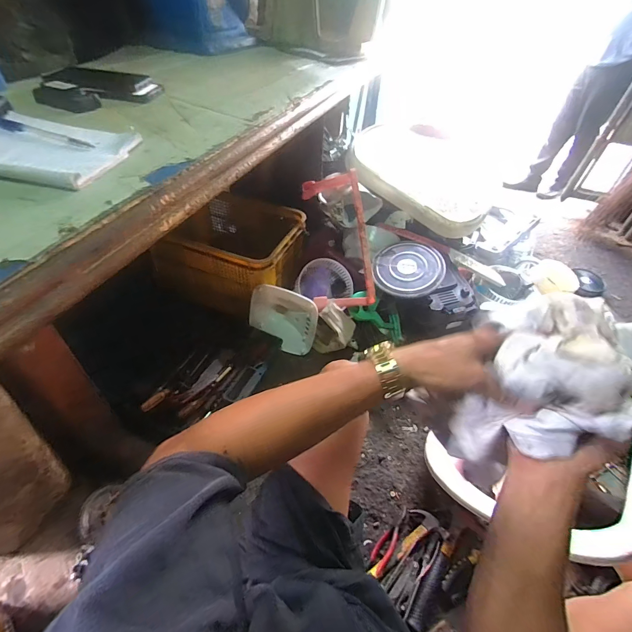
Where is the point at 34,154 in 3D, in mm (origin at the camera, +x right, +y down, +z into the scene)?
(-360, -207, 435)

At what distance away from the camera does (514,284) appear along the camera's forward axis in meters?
1.27

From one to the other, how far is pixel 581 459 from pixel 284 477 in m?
0.39

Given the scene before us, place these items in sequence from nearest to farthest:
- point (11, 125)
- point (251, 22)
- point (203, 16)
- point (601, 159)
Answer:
point (11, 125) < point (203, 16) < point (251, 22) < point (601, 159)

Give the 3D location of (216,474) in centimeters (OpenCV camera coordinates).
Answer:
(-8.6, 13.7, 29.4)

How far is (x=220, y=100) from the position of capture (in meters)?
0.68

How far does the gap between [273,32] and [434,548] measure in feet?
5.10

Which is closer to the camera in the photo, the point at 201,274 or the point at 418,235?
the point at 201,274

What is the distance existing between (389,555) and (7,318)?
0.89 meters

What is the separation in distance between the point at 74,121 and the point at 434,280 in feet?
3.16

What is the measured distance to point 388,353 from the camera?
36.0cm

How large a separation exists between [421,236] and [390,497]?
0.89 m

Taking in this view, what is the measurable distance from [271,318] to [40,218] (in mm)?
874

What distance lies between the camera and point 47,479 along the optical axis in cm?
76.0

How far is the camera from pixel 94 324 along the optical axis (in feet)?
3.14

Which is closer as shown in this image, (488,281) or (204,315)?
(204,315)

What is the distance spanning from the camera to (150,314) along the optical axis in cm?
105.0

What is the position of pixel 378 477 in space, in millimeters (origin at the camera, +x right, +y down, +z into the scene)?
(172, 447, 939)

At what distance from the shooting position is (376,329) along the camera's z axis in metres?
1.19

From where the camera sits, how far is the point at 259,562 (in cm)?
49.6

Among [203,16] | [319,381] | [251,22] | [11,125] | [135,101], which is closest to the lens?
[319,381]

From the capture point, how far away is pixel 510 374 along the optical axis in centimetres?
31.5

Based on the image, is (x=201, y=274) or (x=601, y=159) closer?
(x=201, y=274)
